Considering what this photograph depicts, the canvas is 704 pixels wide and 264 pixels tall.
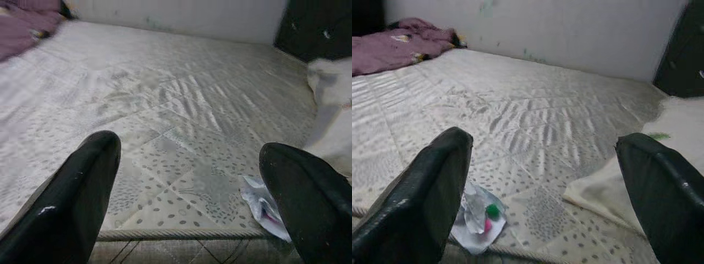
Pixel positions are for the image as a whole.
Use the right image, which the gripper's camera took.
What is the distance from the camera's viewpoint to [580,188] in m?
0.386

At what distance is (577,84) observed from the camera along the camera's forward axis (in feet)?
3.649

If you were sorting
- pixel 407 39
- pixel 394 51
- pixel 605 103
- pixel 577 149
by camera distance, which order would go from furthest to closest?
pixel 407 39
pixel 394 51
pixel 605 103
pixel 577 149

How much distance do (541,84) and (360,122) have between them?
0.692 m

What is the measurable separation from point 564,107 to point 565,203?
45.9 centimetres

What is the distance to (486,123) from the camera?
23.23 inches

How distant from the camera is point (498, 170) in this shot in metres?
0.423

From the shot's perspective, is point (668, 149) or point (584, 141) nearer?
point (668, 149)

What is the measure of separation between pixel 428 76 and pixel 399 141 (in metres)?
0.476

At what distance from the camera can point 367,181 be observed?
0.352m

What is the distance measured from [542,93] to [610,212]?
608 mm

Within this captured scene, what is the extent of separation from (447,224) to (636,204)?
7.1 cm

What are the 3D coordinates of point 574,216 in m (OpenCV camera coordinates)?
(0.074, 0.136, 0.353)

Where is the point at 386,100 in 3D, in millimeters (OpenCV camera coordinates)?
(-391, -81, 619)

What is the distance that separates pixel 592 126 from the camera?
0.691 meters

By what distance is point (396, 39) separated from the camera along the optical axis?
117.4 cm

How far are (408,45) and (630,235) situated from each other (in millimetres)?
1259

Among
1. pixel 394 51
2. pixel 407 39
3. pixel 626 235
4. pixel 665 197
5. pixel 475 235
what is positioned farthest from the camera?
pixel 407 39

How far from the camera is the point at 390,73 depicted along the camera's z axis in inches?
32.69

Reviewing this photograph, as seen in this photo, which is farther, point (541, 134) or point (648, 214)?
point (541, 134)

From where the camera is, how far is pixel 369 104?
0.583 metres

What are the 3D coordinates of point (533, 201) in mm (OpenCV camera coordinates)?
(10, 117, 368)
